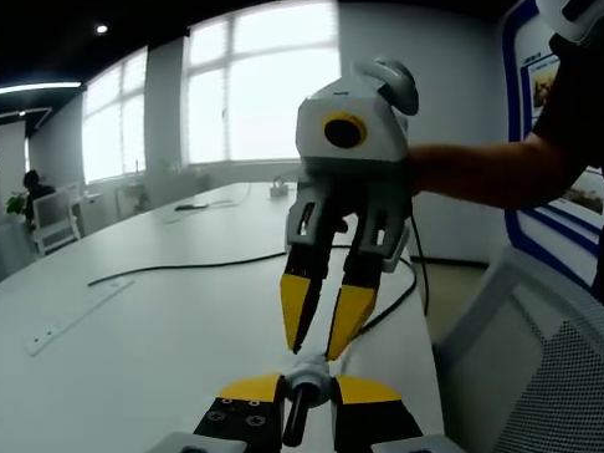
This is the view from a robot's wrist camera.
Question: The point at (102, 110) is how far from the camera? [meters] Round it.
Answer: 2.99 m

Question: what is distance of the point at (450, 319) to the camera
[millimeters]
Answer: 1593 mm

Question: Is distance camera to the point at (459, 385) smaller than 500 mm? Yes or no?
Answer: yes

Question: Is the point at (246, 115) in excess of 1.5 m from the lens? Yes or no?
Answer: yes

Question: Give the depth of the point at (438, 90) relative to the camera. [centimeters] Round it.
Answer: 191 cm

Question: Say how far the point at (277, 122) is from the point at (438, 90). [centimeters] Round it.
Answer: 154 cm

